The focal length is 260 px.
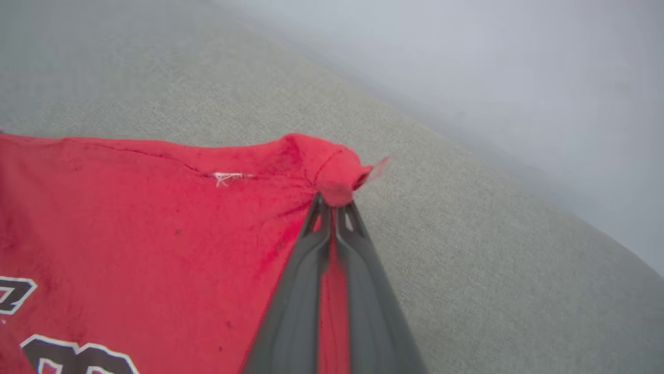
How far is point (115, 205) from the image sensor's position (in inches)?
7.59

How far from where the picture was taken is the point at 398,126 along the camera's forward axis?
1.029 feet

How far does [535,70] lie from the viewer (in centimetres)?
34.3

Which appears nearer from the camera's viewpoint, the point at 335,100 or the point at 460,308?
the point at 460,308

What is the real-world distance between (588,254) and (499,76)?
0.265m

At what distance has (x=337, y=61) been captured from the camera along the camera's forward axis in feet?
1.720

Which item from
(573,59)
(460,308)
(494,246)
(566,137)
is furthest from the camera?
(566,137)

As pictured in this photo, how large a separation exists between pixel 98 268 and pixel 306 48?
515 mm

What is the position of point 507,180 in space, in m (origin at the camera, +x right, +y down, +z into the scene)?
(0.210, -0.003, 0.297)

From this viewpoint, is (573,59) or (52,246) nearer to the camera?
(52,246)

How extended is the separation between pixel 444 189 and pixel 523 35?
24.4 cm

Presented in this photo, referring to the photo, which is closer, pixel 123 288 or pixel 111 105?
pixel 123 288

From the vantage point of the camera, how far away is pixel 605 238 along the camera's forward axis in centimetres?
28.8

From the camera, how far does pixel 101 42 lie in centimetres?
32.4

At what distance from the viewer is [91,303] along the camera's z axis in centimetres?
18.0

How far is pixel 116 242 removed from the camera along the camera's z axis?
19.4 cm

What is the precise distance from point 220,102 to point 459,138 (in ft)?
1.409

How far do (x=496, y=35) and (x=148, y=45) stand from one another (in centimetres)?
47.0

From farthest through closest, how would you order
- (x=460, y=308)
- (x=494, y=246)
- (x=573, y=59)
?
(x=573, y=59) → (x=494, y=246) → (x=460, y=308)

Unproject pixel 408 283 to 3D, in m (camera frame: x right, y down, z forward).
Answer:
(0.068, 0.088, 0.220)

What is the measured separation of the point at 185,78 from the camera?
305mm

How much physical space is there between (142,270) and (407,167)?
0.261 m

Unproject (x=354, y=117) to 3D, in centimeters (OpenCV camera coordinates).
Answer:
(3.0, -8.0, 30.9)
